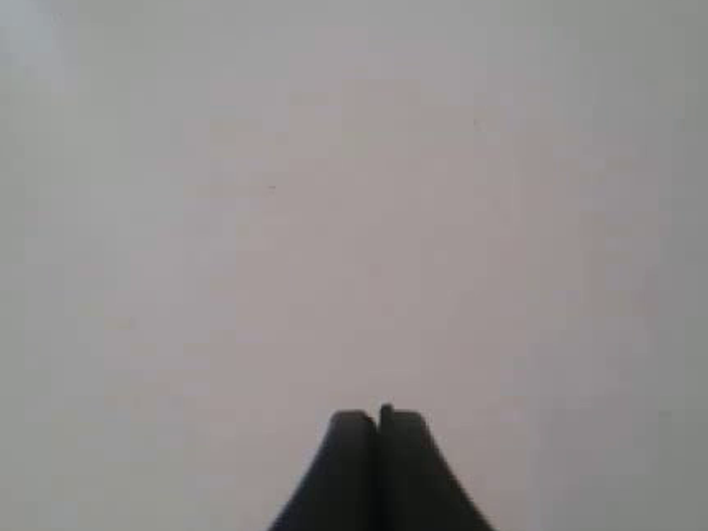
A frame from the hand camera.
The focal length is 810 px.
Q1. Who is nearer to the camera, the point at (113, 61) or the point at (444, 474)?
A1. The point at (444, 474)

Q2. Is it the case that the point at (43, 490) lies farther from the camera than the point at (101, 244)?
A2. No

Q3. How much farther from the viewer is the point at (471, 108) than the point at (454, 373)?
A3. 8.7 cm

Q4. What is the direct line distance between the point at (113, 61) and the point at (454, 373)?
A4. 24.7 cm

Q5. I'd like to know the distance between the point at (27, 403) and the point at (444, 474).
A5. 21.0 cm

Q6. What's the depth to the point at (27, 403)?
A6. 26.9 cm

